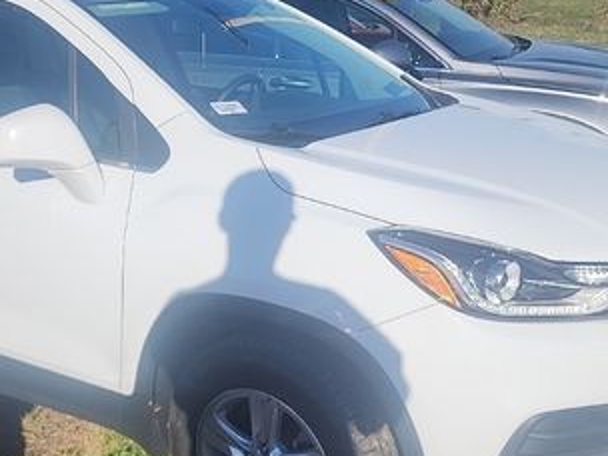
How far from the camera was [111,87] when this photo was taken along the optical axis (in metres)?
3.03

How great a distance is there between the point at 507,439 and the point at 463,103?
6.06 ft

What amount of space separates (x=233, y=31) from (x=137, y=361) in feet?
4.72

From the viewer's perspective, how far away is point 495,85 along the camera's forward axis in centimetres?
648

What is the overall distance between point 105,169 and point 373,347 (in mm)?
1065

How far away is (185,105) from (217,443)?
3.48ft

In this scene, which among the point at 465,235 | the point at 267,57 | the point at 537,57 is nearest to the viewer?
the point at 465,235

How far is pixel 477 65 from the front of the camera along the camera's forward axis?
6610 millimetres

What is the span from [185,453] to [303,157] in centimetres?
100

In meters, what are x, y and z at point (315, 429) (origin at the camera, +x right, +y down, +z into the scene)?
(0.03, 0.57, 2.63)

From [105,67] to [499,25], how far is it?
16927 millimetres

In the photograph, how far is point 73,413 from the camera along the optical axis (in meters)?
3.19

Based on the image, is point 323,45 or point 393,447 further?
point 323,45

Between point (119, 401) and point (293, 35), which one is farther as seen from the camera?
point (293, 35)

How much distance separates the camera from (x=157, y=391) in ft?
9.64

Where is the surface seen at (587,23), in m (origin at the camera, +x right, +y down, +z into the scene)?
(5.56, -4.02, 19.64)

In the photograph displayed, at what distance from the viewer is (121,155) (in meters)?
2.98

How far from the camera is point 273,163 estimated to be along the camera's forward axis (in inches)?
109

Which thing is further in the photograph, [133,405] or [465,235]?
[133,405]

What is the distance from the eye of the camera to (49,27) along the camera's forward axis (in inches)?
126

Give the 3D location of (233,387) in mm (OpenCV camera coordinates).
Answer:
(-210, 471, 2757)

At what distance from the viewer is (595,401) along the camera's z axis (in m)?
2.47

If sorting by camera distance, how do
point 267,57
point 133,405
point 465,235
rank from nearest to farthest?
point 465,235, point 133,405, point 267,57
